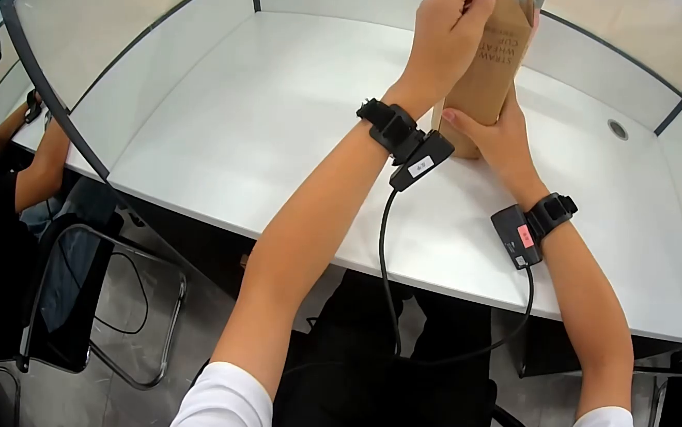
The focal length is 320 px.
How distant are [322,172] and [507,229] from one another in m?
0.20

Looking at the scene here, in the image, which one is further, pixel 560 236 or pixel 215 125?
pixel 215 125

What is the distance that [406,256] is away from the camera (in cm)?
33.3

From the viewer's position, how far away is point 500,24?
0.22 metres

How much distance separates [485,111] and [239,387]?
35.8 centimetres

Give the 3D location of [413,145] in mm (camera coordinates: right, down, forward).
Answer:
(68, -65, 293)

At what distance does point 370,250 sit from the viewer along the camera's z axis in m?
0.33

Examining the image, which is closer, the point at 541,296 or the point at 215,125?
the point at 541,296

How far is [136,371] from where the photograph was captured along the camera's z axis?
82.8cm

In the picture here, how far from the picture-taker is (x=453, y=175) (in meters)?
0.38

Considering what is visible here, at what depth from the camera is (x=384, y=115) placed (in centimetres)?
25.9

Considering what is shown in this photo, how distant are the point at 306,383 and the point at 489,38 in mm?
487

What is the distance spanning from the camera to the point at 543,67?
48.6cm

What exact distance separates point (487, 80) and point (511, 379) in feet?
3.09

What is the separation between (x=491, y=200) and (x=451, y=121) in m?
0.11

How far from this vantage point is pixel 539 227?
0.977 ft

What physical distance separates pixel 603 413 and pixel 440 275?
23.0cm

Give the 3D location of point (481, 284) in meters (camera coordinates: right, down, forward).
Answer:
(0.149, 0.076, 0.309)

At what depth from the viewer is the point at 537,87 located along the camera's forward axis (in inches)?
20.73

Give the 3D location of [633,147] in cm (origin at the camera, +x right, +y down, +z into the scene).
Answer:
(58.1, -14.9, 42.8)
